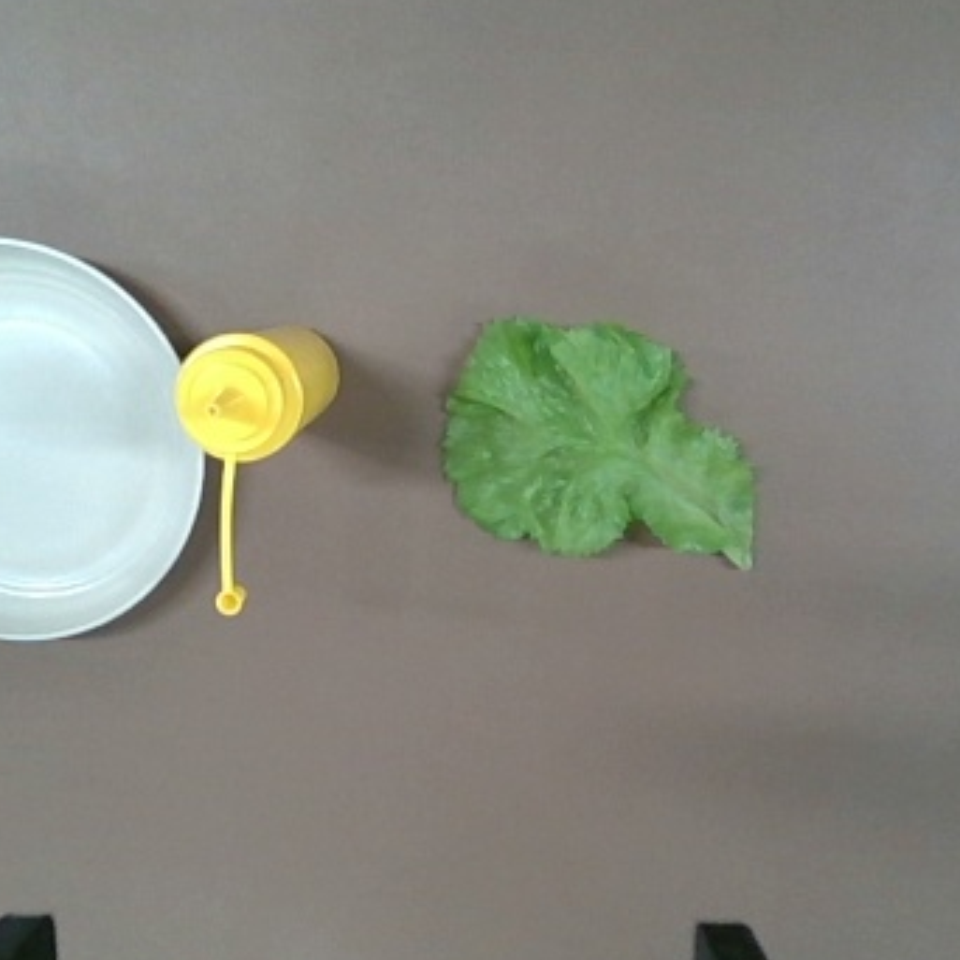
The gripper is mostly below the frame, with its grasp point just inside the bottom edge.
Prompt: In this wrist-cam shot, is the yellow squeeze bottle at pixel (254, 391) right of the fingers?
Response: no

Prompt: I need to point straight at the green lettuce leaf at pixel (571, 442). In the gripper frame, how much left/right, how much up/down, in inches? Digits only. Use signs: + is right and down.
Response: 2.7, -2.8

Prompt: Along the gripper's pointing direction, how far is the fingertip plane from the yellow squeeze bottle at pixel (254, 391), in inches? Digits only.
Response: 9.3

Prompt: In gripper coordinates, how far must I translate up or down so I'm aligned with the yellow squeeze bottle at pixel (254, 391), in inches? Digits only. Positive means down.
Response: -3.6

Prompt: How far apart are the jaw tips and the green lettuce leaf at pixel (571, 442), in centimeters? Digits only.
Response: 38.5

